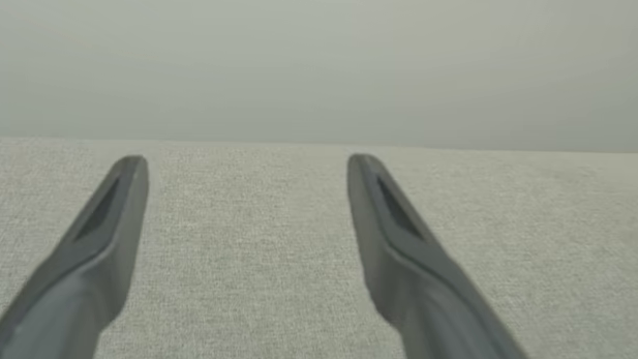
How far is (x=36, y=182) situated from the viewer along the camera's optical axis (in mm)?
323

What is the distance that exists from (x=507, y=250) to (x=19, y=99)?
0.575 m

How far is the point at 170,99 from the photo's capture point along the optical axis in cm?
63.5

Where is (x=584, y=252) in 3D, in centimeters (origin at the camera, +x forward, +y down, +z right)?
(36.8, 4.7, 17.1)

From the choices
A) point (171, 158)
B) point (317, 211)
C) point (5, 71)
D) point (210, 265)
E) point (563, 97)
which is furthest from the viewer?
point (563, 97)

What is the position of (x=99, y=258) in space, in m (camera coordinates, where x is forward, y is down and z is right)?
(0.075, 0.012, -0.034)

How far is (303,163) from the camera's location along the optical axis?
1.363ft

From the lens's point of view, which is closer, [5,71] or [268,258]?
[268,258]

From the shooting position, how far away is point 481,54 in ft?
2.271

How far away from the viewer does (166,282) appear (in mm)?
271

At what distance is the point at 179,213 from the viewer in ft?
1.059

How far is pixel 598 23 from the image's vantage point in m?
0.703

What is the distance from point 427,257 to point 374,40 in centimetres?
59.5

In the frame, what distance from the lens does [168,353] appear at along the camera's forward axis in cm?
23.6

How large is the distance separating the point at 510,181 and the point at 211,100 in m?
0.370

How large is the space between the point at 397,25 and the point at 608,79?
1.065 ft

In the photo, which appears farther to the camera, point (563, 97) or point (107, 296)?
point (563, 97)

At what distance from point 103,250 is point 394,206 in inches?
2.08

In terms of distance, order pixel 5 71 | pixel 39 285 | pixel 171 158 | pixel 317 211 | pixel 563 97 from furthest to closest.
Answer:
pixel 563 97 → pixel 5 71 → pixel 171 158 → pixel 317 211 → pixel 39 285

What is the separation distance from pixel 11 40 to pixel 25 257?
40.7cm

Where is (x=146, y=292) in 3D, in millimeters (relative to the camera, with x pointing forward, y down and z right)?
(262, 61, -92)

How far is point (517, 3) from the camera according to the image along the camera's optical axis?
2.168 feet

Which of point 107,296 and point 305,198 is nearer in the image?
point 107,296
